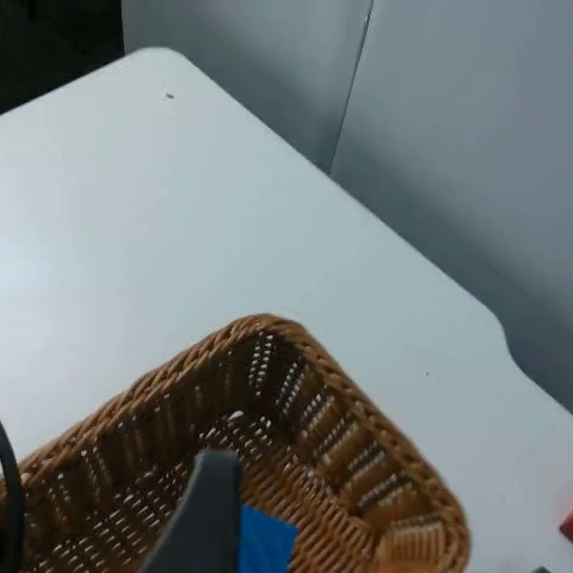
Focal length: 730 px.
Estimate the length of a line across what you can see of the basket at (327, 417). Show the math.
True size: about 22.3 cm
Edges: (48, 443), (412, 443)
Size in pixels = 412 - 48 = 364 px
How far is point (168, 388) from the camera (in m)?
0.470
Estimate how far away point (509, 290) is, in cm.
69.1
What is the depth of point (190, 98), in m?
0.796
